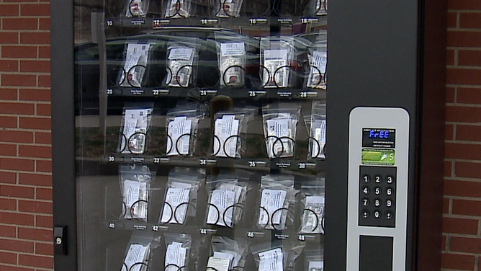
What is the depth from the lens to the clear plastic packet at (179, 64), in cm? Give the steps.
Opposite edges: (181, 42), (181, 87)
True size across the line of sight ≈ 17.0 cm
Size in pixels = 87 − 42 = 45 px
Focal length ≈ 720 px
Depth = focal length × true size / size in pixels = 720 × 17.0 / 45 = 272.0 cm
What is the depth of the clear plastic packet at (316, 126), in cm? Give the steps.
Opposite edges: (317, 100), (317, 159)
True size across the line of sight ≈ 21.1 cm
Size in pixels = 159 − 100 = 59 px
Depth = focal length × true size / size in pixels = 720 × 21.1 / 59 = 257.5 cm
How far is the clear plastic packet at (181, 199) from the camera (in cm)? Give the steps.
Opposite edges: (186, 167), (176, 224)
True size across the line of sight ≈ 22.3 cm
Size in pixels = √((186 − 176)² + (224 − 167)²) = 58 px
Depth = focal length × true size / size in pixels = 720 × 22.3 / 58 = 276.8 cm
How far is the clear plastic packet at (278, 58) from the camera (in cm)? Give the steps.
Opposite edges: (278, 36), (278, 88)
True size across the line of sight ≈ 18.8 cm
Size in pixels = 88 − 36 = 52 px
Depth = focal length × true size / size in pixels = 720 × 18.8 / 52 = 260.3 cm
